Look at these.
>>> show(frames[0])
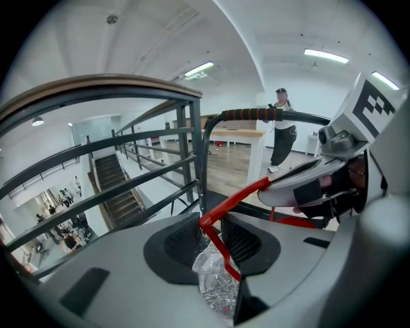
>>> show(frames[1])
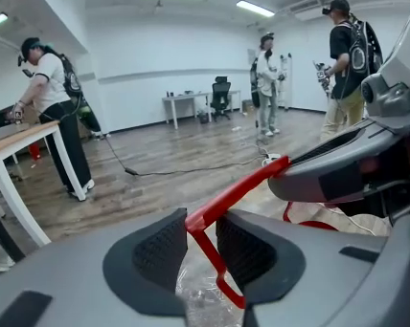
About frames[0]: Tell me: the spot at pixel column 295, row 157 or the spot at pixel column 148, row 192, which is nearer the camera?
The spot at pixel column 148, row 192 is closer.
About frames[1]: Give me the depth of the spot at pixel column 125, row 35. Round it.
Looks like 2.5m.
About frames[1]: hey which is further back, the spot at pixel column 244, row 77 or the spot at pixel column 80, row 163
The spot at pixel column 244, row 77 is further.
